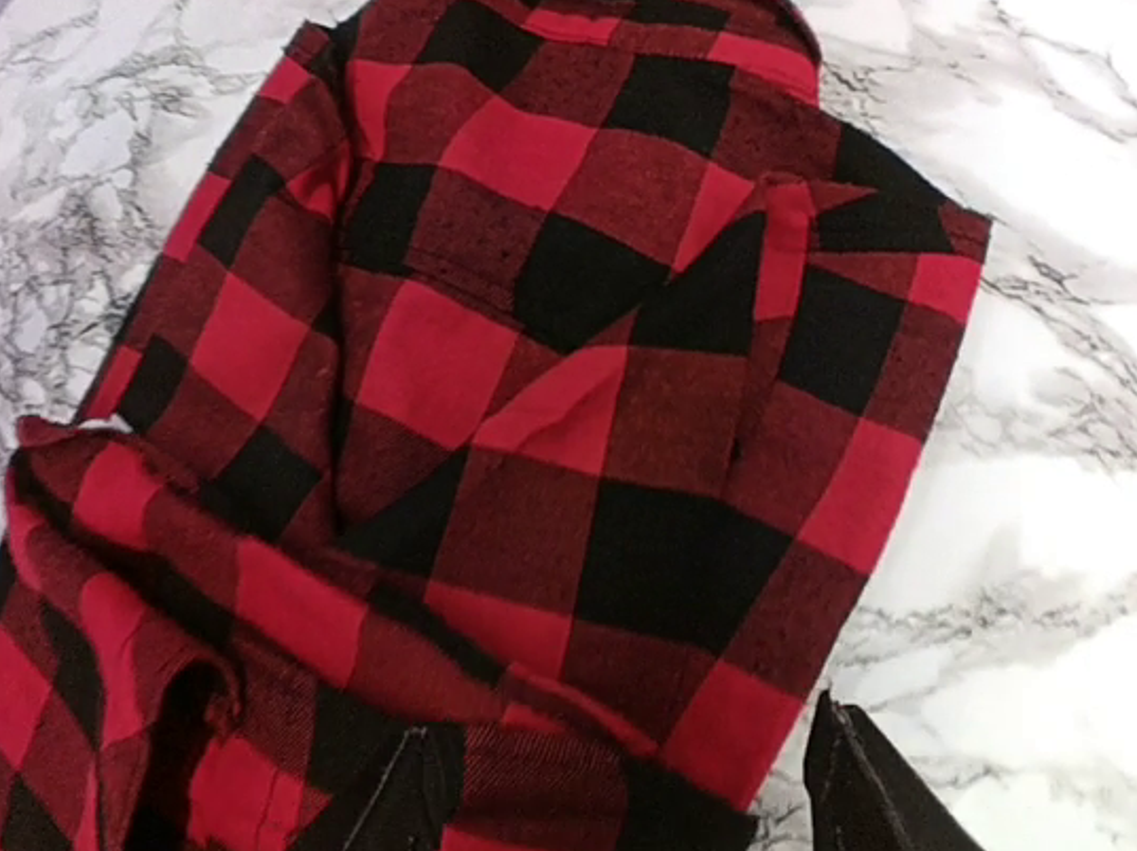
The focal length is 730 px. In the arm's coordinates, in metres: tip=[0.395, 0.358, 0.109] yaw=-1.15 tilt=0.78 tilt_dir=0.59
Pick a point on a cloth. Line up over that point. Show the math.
Cloth: pixel (524, 373)
Going straight down, the gripper lands at: (661, 699)
Gap right in the image ≈ -0.037 m
Gap up in the image ≈ 0.092 m
Image right, in the arm's axes = (cos(yaw), sin(yaw)) = (cos(-1.15), sin(-1.15)) = (0.408, -0.913)
Image up, in the arm's axes = (-sin(yaw), cos(yaw)) = (0.913, 0.408)
Move = gap right × image right + gap up × image up = -0.037 × (0.408, -0.913) + 0.092 × (0.913, 0.408) = (0.069, 0.071) m
Target = tip + move = (0.395, 0.358) + (0.069, 0.071) = (0.464, 0.429) m
Distance to move = √(0.069² + 0.071²) = 0.099 m
Lined up before the move (within 0.02 m)? 0.099 ≥ 0.02, so no
